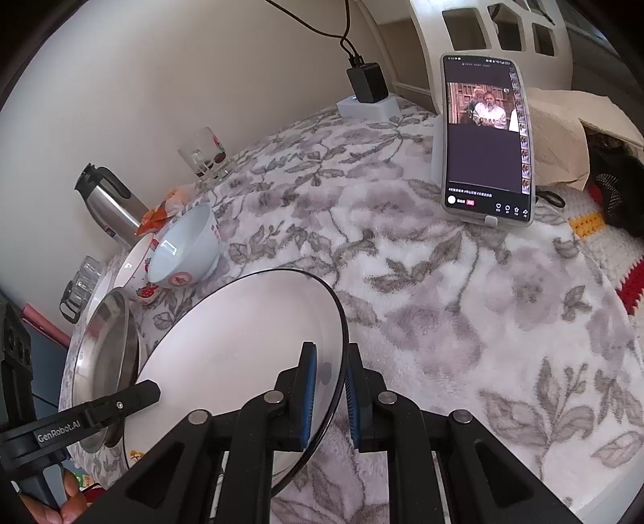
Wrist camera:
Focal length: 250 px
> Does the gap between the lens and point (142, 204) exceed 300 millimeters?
yep
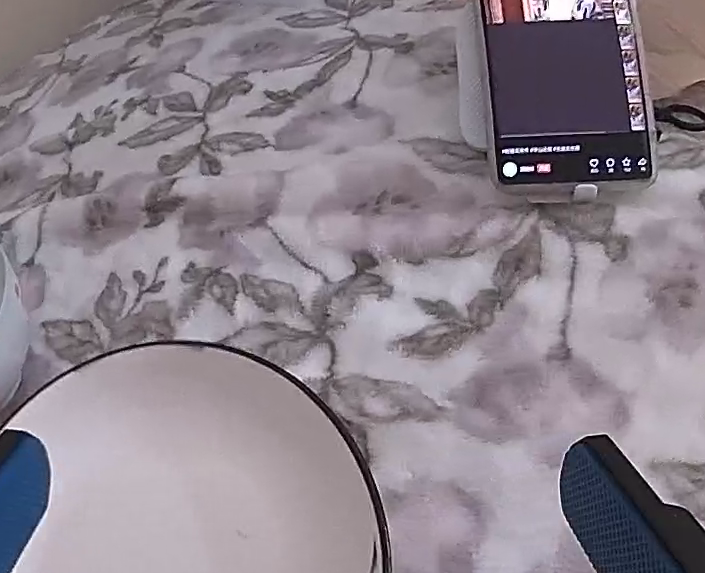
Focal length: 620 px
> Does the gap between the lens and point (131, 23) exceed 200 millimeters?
yep
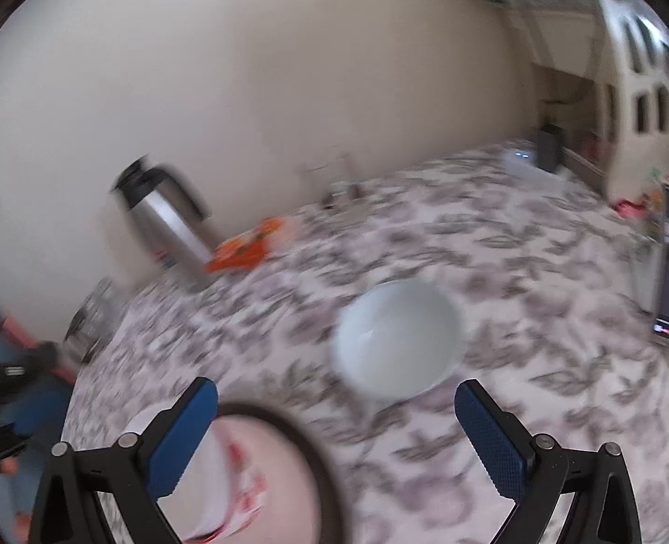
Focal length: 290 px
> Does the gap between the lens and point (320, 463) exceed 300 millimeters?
nope
